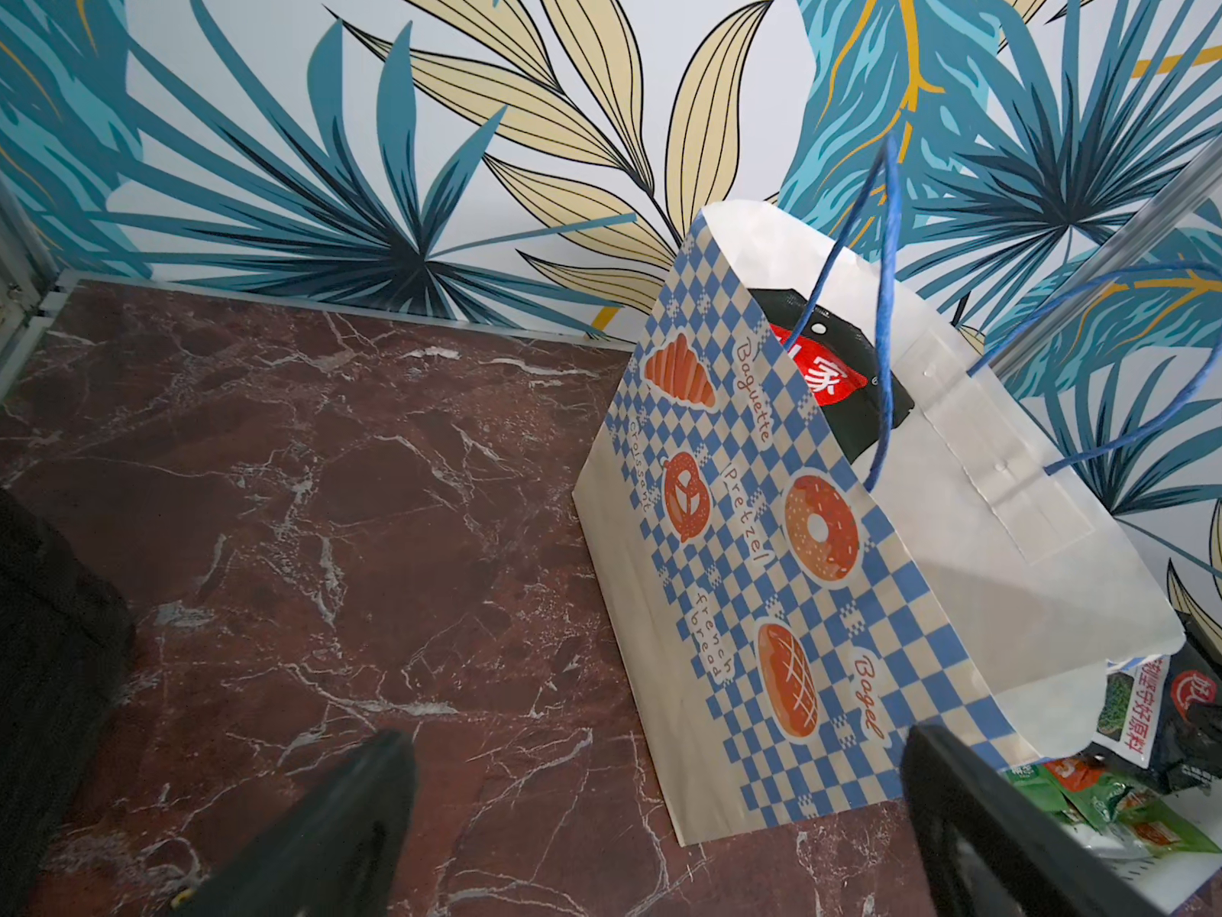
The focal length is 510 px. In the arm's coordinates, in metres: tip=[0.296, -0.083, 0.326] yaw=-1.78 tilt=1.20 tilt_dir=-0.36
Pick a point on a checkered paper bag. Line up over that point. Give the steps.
Checkered paper bag: at (824, 613)
Spot straight below the gripper: (470, 870)
Gap right in the image ≈ 0.112 m
Gap up in the image ≈ 0.077 m
Image right, in the arm's axes = (cos(yaw), sin(yaw)) = (cos(-1.78), sin(-1.78)) = (-0.208, -0.978)
Image up, in the arm's axes = (-sin(yaw), cos(yaw)) = (0.978, -0.208)
Move = gap right × image right + gap up × image up = 0.112 × (-0.208, -0.978) + 0.077 × (0.978, -0.208) = (0.052, -0.126) m
Target = tip + move = (0.296, -0.083) + (0.052, -0.126) = (0.348, -0.209) m
Distance to move = √(0.052² + (-0.126)²) = 0.136 m
Lined up to begin with (within 0.02 m)? 0.136 ≥ 0.02, so no
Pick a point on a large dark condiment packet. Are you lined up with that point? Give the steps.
Large dark condiment packet: at (835, 354)
Spot straight below the gripper: (470, 870)
Gap right in the image ≈ 0.151 m
Gap up in the image ≈ 0.246 m
Image right, in the arm's axes = (cos(yaw), sin(yaw)) = (cos(-1.78), sin(-1.78)) = (-0.208, -0.978)
Image up, in the arm's axes = (-sin(yaw), cos(yaw)) = (0.978, -0.208)
Move = gap right × image right + gap up × image up = 0.151 × (-0.208, -0.978) + 0.246 × (0.978, -0.208) = (0.209, -0.199) m
Target = tip + move = (0.296, -0.083) + (0.209, -0.199) = (0.505, -0.282) m
Distance to move = √(0.209² + (-0.199)²) = 0.289 m
Lined up (within 0.02 m)? 0.289 ≥ 0.02, so no
